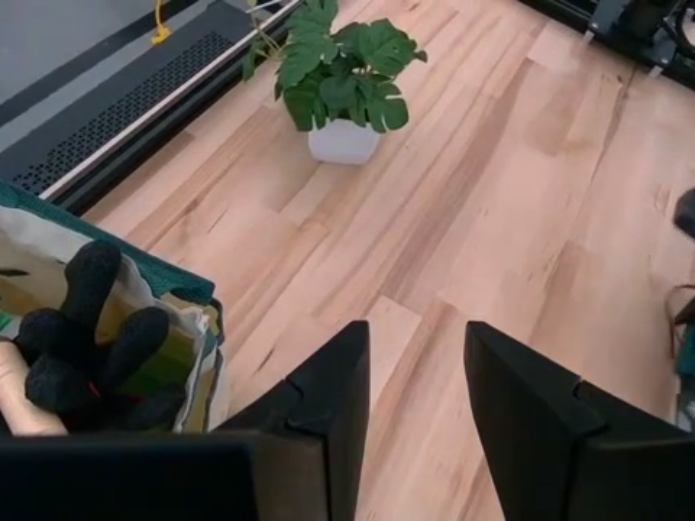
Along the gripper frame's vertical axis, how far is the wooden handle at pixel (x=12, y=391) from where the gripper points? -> 7.0 centimeters down
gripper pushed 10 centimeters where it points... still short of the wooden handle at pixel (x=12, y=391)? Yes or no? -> no
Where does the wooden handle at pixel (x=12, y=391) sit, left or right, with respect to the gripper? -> left
